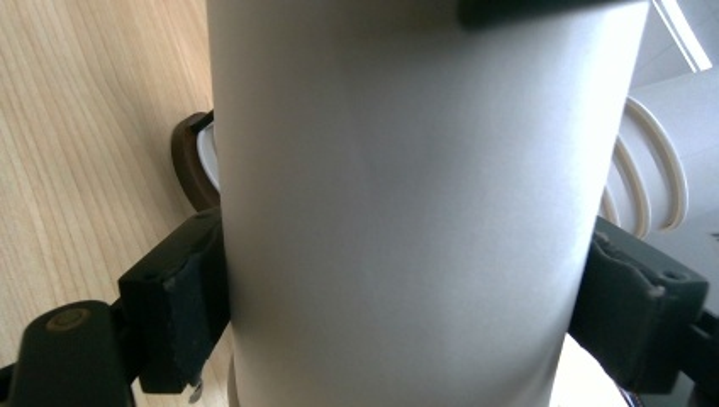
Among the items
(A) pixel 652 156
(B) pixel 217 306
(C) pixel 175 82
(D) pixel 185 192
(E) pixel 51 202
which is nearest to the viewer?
(B) pixel 217 306

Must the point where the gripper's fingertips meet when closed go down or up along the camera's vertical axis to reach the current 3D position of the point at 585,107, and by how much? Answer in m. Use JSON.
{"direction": "up", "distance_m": 0.020}

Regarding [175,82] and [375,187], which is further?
[175,82]

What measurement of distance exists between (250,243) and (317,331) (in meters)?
0.019

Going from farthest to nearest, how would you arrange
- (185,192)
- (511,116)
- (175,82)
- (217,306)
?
(175,82)
(185,192)
(217,306)
(511,116)

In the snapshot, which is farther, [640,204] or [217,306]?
[640,204]

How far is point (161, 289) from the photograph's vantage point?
60mm

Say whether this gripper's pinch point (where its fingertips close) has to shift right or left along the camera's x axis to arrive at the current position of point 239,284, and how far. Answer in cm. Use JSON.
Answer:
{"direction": "left", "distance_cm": 3.1}

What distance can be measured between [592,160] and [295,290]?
5.1 centimetres

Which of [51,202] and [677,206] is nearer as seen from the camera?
[51,202]

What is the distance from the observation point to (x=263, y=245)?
0.061 m

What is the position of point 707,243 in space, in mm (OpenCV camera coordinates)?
(1962, 226, 2054)

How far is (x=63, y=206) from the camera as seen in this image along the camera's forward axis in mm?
160

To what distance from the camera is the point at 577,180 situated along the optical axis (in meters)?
0.056

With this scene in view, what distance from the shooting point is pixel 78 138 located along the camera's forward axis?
18.3cm

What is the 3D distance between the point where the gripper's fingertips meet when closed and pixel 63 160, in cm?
15.9

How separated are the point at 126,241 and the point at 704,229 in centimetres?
278.9

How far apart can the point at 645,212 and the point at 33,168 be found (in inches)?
11.35

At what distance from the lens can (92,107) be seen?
7.86 inches

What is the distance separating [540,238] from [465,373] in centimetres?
2.6

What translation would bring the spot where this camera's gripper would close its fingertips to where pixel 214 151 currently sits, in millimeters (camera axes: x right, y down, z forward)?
(-106, -41, 136)

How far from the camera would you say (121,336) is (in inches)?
2.34

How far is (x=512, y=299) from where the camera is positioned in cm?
5.9

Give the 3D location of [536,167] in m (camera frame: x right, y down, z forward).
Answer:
(0.025, -0.005, 0.052)

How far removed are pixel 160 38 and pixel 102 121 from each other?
0.131m

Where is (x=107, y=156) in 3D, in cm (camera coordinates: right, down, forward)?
(-13.3, -2.5, 19.5)

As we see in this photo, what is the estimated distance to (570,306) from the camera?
6.9cm
